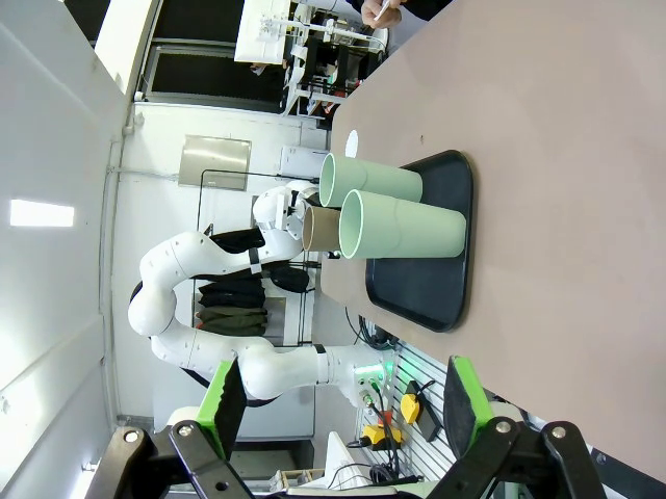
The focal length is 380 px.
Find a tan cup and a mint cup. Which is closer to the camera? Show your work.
Tan cup: at (323, 220), depth ≈ 68.8 cm
Mint cup: at (343, 174), depth ≈ 55.5 cm
Depths: 55.5 < 68.8
Closer to the camera: mint cup
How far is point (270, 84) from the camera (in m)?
4.289
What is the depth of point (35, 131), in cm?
186.1
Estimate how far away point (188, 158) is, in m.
3.969
